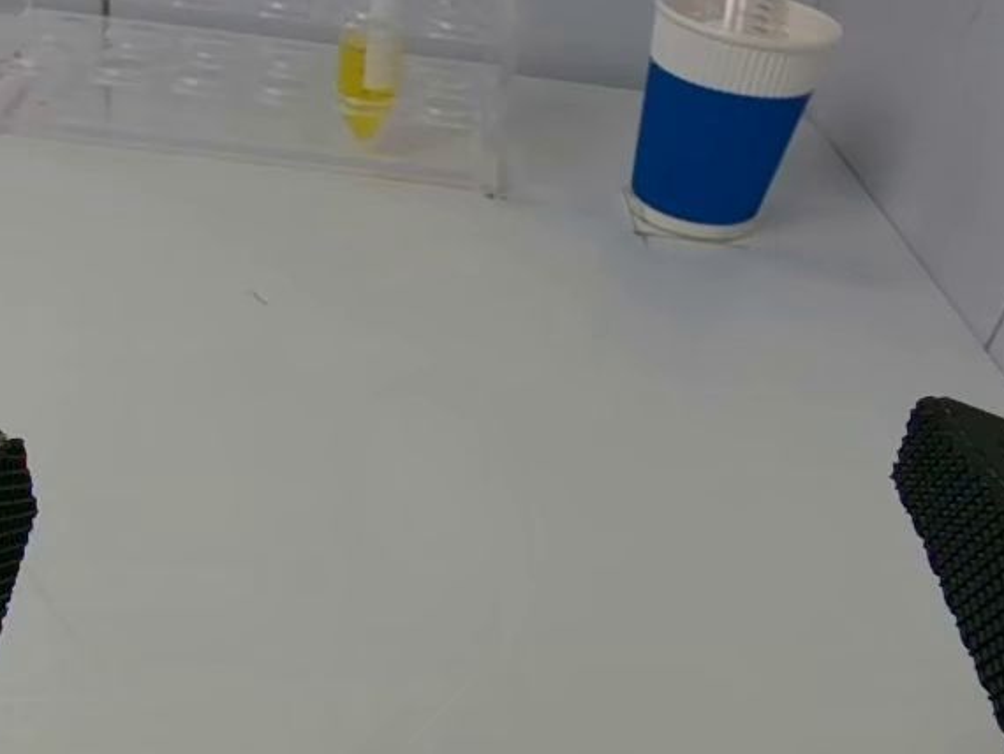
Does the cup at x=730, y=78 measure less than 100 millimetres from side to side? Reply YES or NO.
YES

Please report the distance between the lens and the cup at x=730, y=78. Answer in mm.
460 millimetres

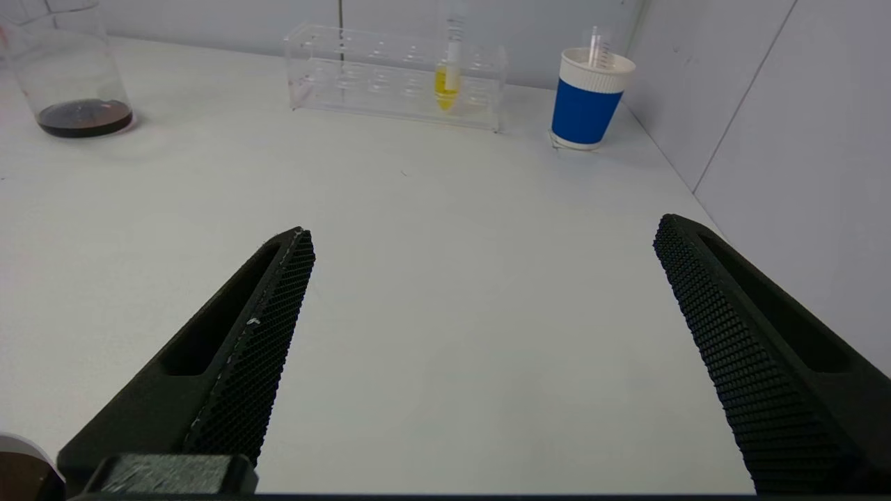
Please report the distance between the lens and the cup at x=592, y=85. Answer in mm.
456 millimetres

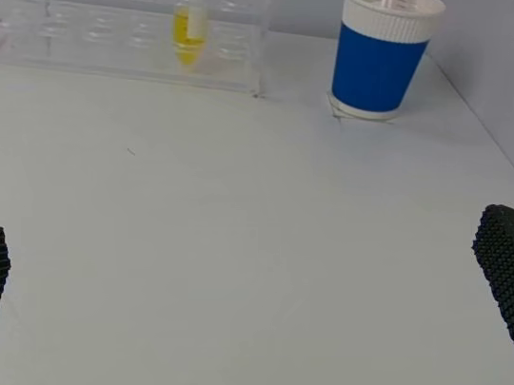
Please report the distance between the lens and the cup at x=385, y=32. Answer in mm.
460 millimetres

